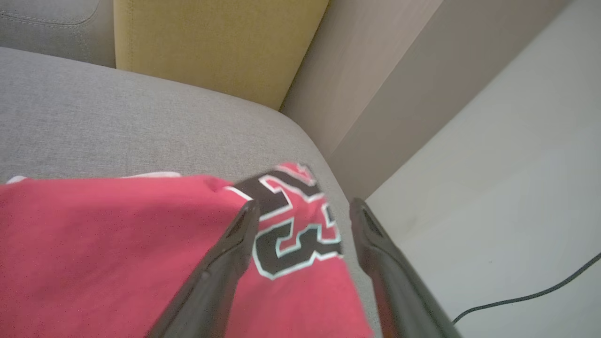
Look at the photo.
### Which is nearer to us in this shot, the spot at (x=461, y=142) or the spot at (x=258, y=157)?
the spot at (x=258, y=157)

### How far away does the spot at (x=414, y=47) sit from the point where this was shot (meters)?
about 0.299m

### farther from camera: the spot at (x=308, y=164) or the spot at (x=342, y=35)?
the spot at (x=342, y=35)

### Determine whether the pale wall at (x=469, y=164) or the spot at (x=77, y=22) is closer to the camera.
the spot at (x=77, y=22)

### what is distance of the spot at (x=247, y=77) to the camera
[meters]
about 0.424m

